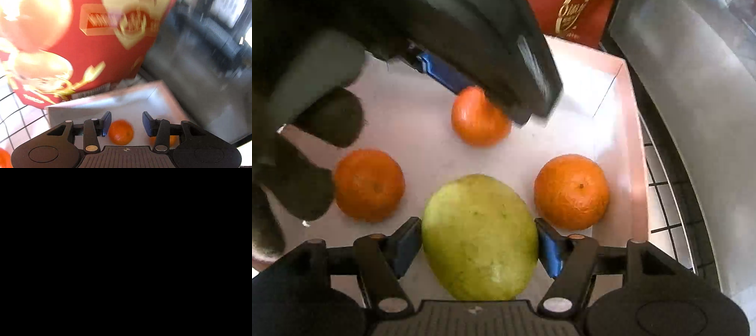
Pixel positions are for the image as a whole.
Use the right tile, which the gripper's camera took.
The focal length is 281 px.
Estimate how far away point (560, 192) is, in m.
0.156
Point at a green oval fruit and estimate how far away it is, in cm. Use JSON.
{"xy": [480, 238], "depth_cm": 10.6}
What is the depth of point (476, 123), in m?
0.189
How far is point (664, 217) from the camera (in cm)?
18.4
